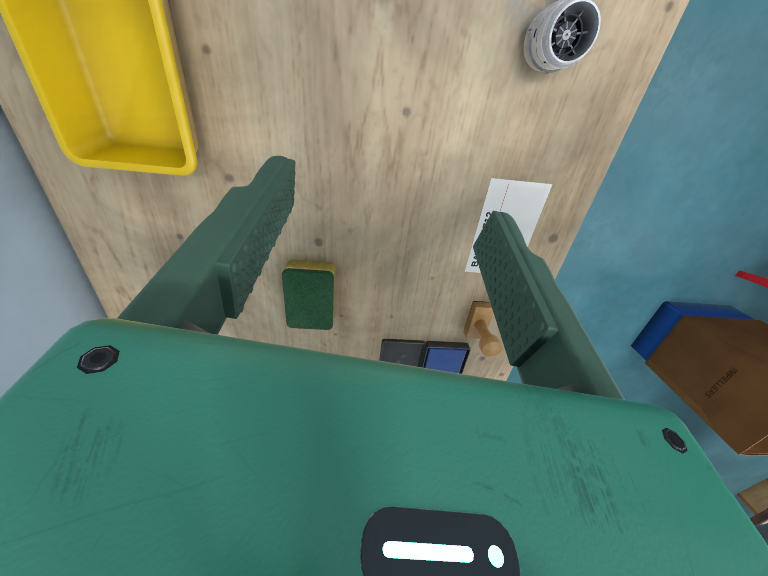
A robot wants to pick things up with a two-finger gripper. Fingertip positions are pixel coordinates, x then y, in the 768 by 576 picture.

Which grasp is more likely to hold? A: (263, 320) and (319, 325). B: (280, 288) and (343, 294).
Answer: B

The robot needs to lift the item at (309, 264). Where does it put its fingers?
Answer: [[280, 289], [342, 293]]

